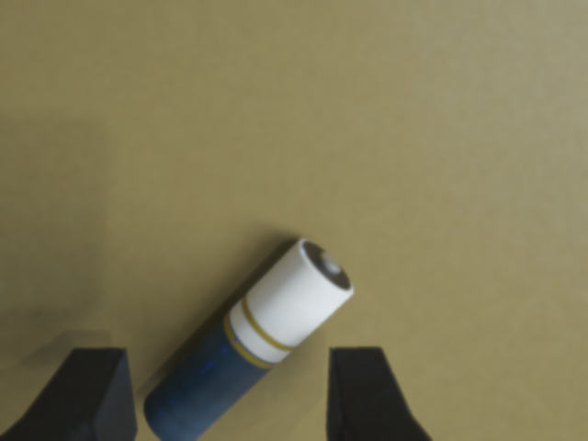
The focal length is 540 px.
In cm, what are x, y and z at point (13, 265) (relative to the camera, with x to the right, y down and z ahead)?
(-5.6, 0.9, 10.9)

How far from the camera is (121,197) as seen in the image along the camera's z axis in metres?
0.104

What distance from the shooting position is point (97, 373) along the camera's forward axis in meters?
0.092

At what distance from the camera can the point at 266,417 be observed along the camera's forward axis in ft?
0.424

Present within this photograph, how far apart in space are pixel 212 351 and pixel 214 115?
0.045 m

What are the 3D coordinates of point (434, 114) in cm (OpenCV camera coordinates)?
(2.6, -2.0, 10.1)

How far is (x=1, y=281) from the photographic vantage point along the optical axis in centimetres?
11.1

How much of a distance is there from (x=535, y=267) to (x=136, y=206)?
83 millimetres

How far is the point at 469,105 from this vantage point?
0.100 metres

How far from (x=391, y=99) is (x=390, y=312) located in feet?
0.152

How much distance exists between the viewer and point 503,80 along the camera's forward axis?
0.324 feet

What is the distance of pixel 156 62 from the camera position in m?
0.095

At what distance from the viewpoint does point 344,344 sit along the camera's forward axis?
12.1 cm

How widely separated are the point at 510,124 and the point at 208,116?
5.6 cm

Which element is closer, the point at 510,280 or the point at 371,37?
the point at 371,37
